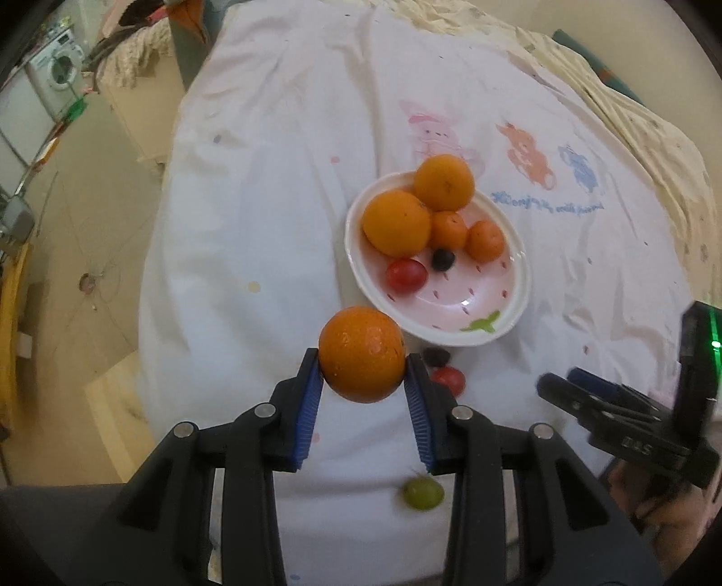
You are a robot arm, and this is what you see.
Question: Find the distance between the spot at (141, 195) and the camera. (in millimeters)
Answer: About 751 mm.

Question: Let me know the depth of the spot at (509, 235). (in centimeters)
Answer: About 28.4 cm.

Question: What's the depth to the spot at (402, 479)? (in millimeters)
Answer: About 185 mm.

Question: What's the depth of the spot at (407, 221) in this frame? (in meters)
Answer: About 0.226 m.

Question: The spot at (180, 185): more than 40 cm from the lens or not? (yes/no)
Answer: No.

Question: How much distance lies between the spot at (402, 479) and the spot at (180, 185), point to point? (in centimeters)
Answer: About 35.2 cm.

